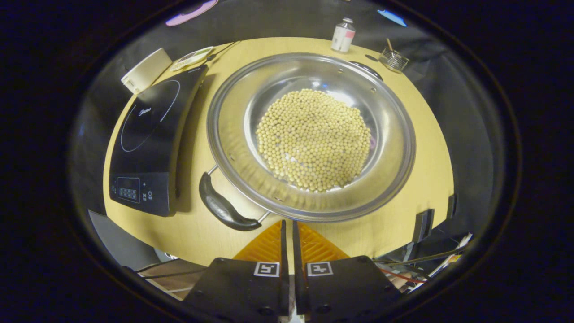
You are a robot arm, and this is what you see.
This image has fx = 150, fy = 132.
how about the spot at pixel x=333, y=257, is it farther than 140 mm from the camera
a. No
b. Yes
a

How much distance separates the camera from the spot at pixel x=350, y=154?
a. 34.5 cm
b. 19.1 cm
b

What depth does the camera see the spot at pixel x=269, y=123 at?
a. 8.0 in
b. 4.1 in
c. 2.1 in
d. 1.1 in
a

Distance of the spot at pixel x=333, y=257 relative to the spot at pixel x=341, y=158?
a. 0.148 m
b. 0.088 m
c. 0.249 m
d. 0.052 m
a

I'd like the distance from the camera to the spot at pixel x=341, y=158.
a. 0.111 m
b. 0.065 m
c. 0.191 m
c

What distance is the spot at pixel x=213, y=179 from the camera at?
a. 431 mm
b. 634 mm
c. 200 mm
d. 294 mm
c

